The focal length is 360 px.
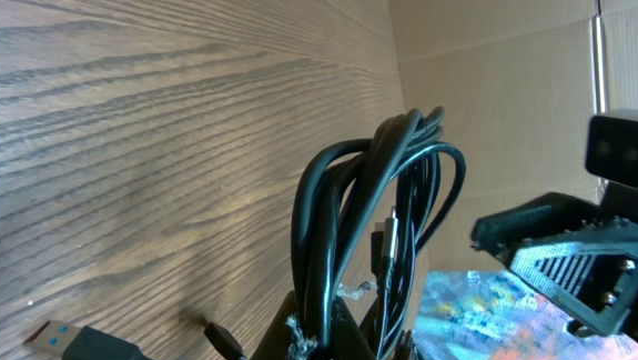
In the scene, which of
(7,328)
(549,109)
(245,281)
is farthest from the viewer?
(549,109)

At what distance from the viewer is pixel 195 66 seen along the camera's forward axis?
25.3 centimetres

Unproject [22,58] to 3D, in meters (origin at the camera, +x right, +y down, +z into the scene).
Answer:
(-0.128, -0.052, 0.155)

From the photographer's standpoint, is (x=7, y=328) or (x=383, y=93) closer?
(x=7, y=328)

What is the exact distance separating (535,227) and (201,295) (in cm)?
22.2

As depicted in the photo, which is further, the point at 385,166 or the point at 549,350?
the point at 549,350

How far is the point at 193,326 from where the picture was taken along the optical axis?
22.3cm

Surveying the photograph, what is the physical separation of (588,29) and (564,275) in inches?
33.25

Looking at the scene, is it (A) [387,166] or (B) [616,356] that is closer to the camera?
(A) [387,166]

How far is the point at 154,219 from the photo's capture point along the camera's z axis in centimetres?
20.7

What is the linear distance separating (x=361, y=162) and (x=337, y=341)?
0.146ft

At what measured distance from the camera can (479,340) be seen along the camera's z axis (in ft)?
3.478

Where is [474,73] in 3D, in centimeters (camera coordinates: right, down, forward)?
(38.5, -26.3, 88.9)

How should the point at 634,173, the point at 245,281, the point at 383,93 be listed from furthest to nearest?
the point at 383,93
the point at 245,281
the point at 634,173

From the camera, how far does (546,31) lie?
0.818m

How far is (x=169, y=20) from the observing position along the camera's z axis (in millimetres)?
235

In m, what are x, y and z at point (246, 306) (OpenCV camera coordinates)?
(-0.055, 0.096, 0.273)

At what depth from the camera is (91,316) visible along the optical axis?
0.169 m

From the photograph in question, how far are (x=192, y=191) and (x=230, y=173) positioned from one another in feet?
0.137

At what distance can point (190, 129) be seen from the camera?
0.790 ft

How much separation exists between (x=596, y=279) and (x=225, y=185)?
9.48 inches

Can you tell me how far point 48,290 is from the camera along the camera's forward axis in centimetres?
15.4

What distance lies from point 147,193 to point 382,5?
2.703 feet
